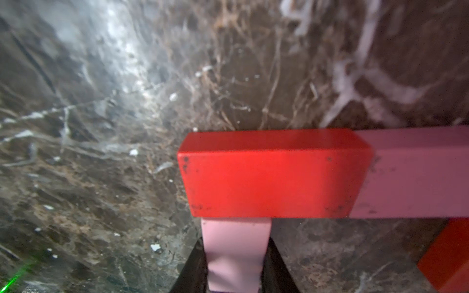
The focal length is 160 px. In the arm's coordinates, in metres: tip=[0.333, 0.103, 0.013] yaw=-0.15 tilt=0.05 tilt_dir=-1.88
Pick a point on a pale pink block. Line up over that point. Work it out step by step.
Pale pink block: pixel (236, 266)
Where the gripper would land: (233, 244)
Offset right in the image: about 0.001 m
Offset up in the image: about 0.005 m, ignoring height (the point only appears below the landing spot because of the viewpoint)
Image right, in the arm's axes = (cos(yaw), sin(yaw)) = (cos(-0.15), sin(-0.15)) = (0.989, -0.149)
Image up, in the arm's axes = (-sin(yaw), cos(yaw)) = (0.149, 0.989)
Move = offset right * image right + offset up * image up = 0.001 * (0.989, -0.149) + 0.005 * (0.149, 0.989) = (0.002, 0.005) m
Target = tip + move = (0.333, 0.103) + (0.002, 0.005) = (0.335, 0.108) m
Length of the move = sqrt(0.002^2 + 0.005^2) = 0.005 m
Lined up before moving (within 0.02 m)? 0.005 < 0.02, so yes
